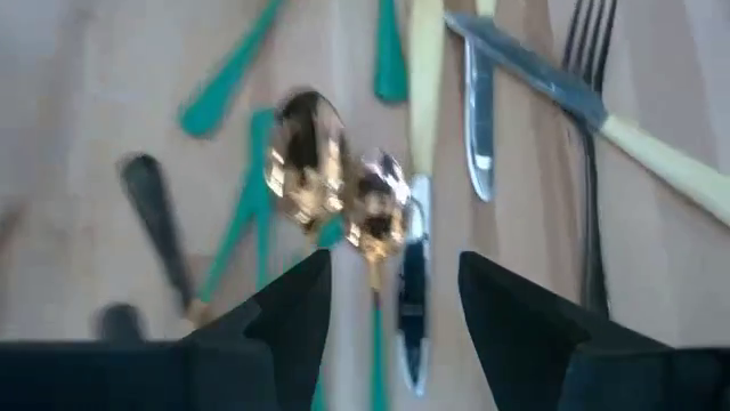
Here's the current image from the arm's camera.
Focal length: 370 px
(1) Tapping the dark fork at <586, 64> on its left edge sends it which way, away from the centre or toward the centre of the image?
Solution: Away from the centre.
(2) To narrow the gap between the dark fork at <586, 64> and the green handle at <391, 78> by nudging only the green handle at <391, 78>, which side of the green handle at <391, 78> do you touch, left or right, in the camera's view?
Solution: Left.
